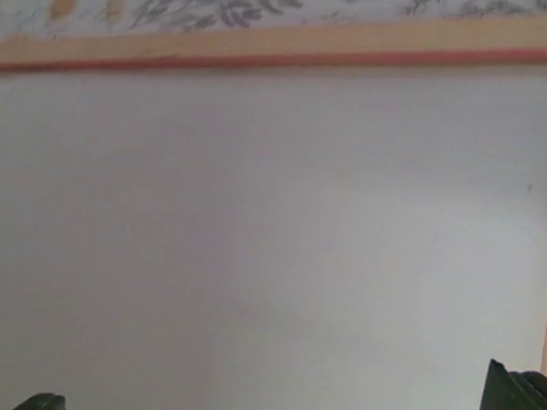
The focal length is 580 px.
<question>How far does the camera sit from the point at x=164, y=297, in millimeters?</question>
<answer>The depth of the point at x=164, y=297 is 278 mm.</answer>
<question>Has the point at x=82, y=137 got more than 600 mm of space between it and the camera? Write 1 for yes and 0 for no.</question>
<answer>0</answer>
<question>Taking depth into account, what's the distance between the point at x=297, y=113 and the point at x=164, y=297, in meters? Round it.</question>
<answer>The actual distance between the point at x=297, y=113 and the point at x=164, y=297 is close to 0.11 m.</answer>
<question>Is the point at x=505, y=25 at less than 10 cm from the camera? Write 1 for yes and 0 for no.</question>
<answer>0</answer>
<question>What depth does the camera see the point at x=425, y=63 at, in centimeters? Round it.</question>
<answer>The z-distance from the camera to the point at x=425, y=63 is 24 cm.</answer>
